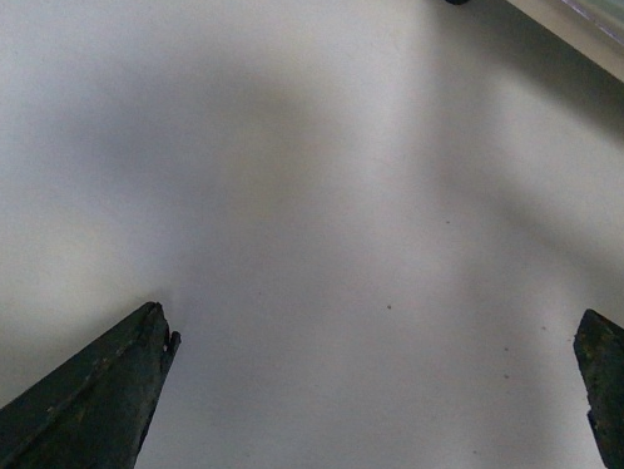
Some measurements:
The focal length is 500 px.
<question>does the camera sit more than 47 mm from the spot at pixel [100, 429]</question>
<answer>Yes</answer>
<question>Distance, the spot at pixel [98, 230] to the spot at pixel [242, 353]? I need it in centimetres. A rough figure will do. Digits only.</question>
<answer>4</answer>
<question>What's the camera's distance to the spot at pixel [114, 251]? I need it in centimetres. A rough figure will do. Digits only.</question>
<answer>11</answer>
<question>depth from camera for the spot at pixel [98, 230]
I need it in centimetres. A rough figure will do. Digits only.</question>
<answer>11</answer>
